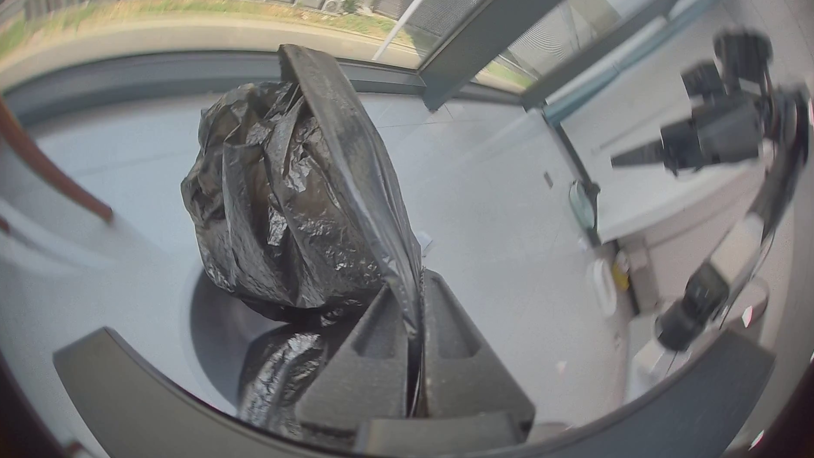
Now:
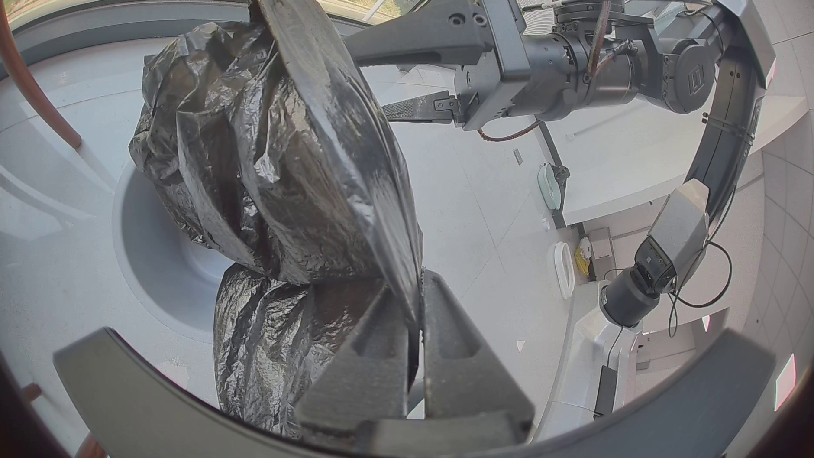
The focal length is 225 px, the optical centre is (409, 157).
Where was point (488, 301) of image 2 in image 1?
[534, 334]
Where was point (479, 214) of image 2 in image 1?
[519, 247]
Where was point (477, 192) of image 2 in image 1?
[515, 224]
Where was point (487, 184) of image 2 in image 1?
[523, 214]
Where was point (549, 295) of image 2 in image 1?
[591, 317]
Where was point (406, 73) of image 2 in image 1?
[434, 112]
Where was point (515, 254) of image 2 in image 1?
[556, 281]
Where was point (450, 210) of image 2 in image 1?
[492, 248]
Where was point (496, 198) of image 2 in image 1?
[533, 227]
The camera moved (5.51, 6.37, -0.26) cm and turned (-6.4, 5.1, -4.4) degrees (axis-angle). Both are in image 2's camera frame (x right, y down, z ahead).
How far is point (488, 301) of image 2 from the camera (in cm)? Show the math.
In image 1: (534, 334)
Lens distortion: too large to triangulate
Estimated depth ≈ 74.7 cm
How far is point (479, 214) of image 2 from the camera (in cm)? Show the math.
In image 1: (519, 247)
Lens distortion: too large to triangulate
Estimated depth ≈ 91.3 cm
